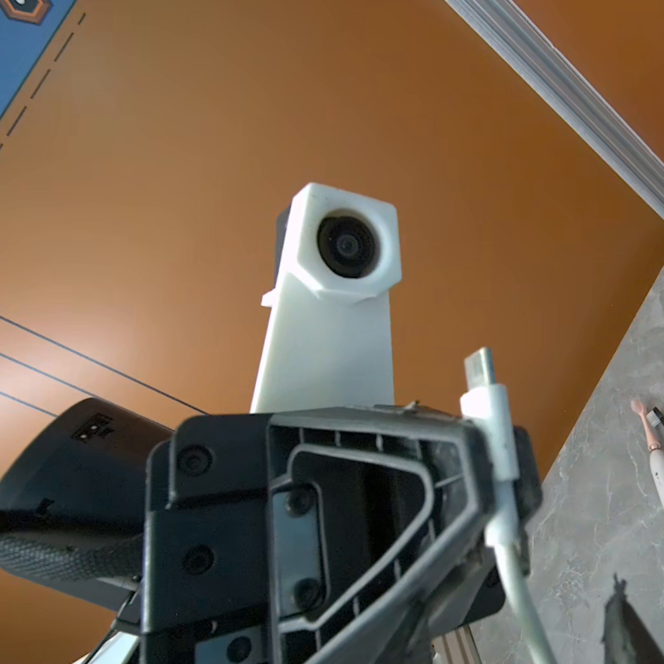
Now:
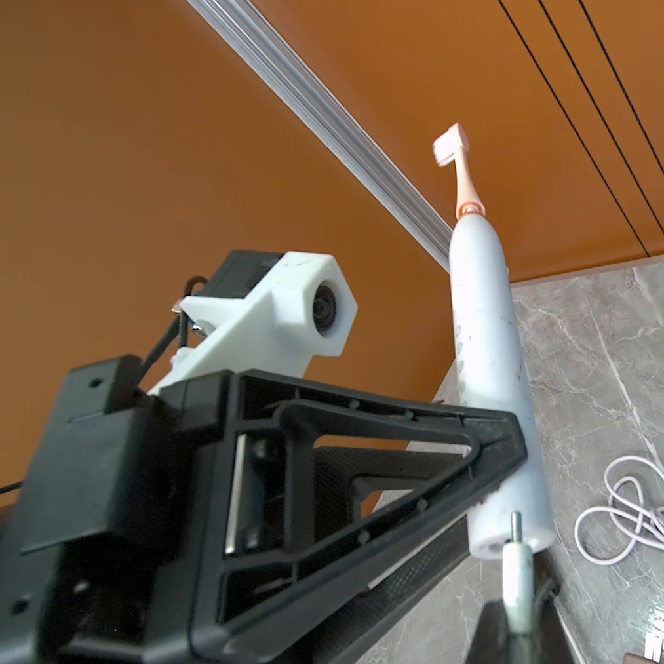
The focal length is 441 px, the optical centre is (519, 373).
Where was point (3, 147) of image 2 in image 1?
[281, 131]
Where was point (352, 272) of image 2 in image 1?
[545, 207]
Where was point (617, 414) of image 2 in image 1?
out of view
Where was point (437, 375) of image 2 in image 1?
[628, 310]
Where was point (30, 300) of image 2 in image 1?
hidden
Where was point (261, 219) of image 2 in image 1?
[465, 164]
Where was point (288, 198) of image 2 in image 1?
[487, 138]
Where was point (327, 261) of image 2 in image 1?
moved
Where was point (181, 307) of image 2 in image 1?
moved
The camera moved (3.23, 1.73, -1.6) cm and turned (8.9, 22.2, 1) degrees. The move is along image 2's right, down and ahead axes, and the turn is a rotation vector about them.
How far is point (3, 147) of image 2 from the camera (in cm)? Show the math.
In image 1: (281, 131)
Lens distortion: small, but non-square pixels can throw off triangulation
Depth by eye ≈ 45.2 cm
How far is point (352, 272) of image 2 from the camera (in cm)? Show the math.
In image 1: (545, 207)
Lens distortion: small, but non-square pixels can throw off triangulation
Depth by eye ≈ 68.9 cm
